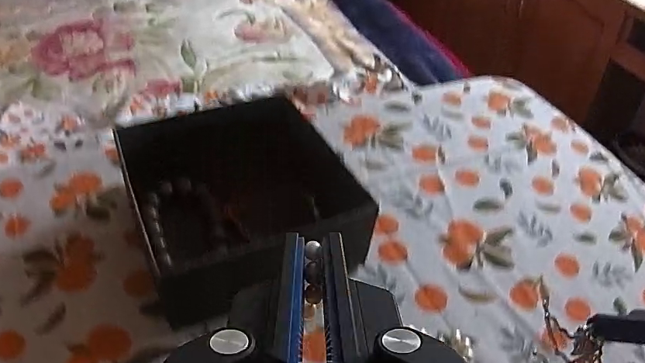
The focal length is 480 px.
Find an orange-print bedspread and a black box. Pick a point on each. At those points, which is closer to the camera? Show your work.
Orange-print bedspread: pixel (1, 278), depth ~ 24.9 cm
Black box: pixel (260, 159), depth ~ 35.4 cm
Comparison: 24.9 < 35.4
Closer: orange-print bedspread
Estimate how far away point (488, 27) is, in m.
1.62
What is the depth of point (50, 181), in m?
0.33
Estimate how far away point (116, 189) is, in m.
0.33
